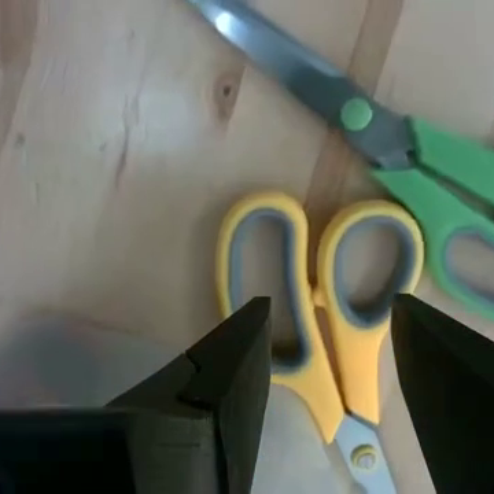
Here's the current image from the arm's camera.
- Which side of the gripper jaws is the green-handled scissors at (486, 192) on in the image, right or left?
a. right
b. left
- a.
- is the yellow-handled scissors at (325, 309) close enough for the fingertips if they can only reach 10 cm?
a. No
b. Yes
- b.
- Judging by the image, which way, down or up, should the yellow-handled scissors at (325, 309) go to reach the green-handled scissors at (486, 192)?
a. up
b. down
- a.
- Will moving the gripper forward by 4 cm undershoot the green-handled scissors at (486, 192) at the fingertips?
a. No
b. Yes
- b.
